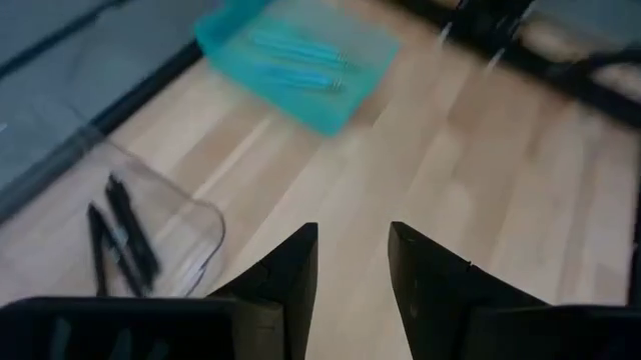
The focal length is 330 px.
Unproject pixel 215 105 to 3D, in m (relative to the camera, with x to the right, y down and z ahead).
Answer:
(-0.160, -0.116, 0.482)

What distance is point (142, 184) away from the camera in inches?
16.19

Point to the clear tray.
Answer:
[190, 225]

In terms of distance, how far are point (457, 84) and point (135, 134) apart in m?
0.529

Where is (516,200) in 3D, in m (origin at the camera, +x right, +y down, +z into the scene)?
(0.294, 0.026, 0.491)

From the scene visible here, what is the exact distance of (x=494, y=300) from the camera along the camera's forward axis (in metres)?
0.059

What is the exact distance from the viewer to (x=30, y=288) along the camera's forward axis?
343 millimetres

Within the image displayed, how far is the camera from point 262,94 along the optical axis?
19.39 inches

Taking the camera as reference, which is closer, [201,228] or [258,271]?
[258,271]

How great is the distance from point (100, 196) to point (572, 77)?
814 mm

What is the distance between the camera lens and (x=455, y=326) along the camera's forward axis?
6.4 centimetres

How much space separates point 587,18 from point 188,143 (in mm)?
874

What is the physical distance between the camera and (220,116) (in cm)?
47.4

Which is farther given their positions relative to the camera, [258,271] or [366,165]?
[366,165]

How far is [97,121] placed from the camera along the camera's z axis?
42.6 centimetres

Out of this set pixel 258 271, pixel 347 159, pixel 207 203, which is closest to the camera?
pixel 258 271

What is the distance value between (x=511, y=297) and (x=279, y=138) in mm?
434

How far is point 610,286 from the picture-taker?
0.453 m
